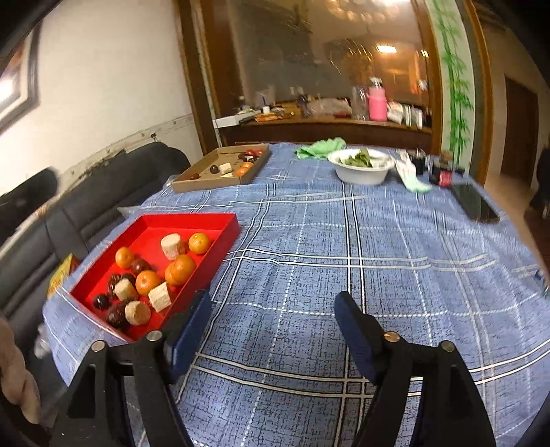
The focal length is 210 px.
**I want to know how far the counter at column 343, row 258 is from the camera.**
10 in

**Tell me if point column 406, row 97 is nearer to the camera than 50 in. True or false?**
true

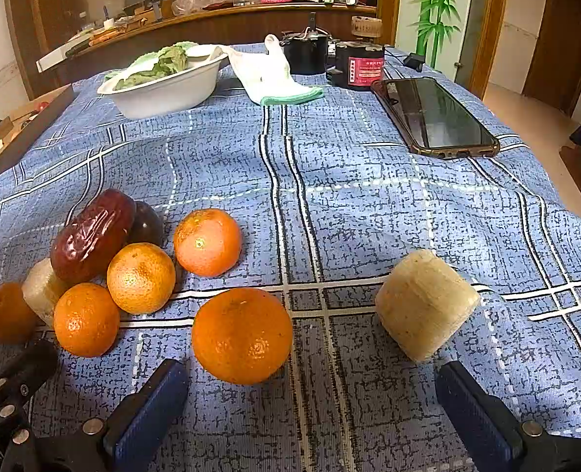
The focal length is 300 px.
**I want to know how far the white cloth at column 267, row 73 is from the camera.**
11 in

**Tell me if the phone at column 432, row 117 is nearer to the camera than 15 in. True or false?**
true

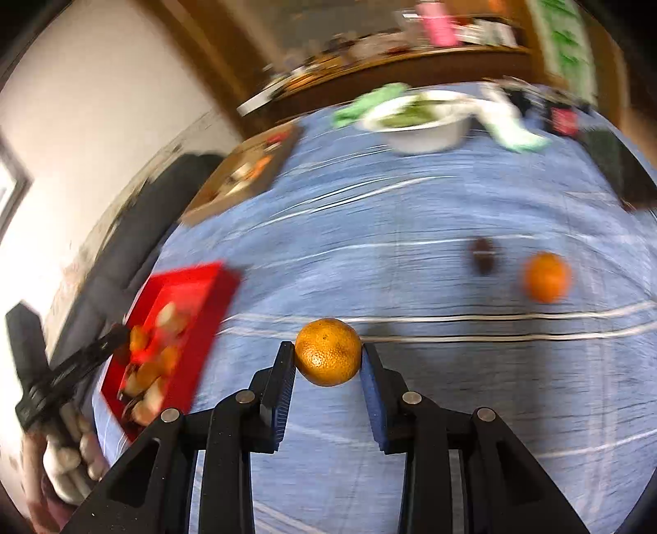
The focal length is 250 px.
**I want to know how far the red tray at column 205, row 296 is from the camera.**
9 in

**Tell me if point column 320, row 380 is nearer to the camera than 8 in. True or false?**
true

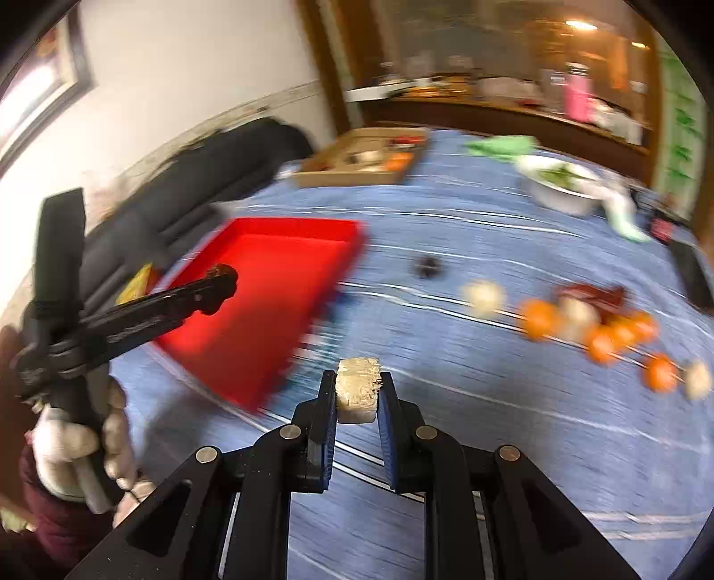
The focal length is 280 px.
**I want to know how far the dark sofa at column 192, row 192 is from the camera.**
39 in

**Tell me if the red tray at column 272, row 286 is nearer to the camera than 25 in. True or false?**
true

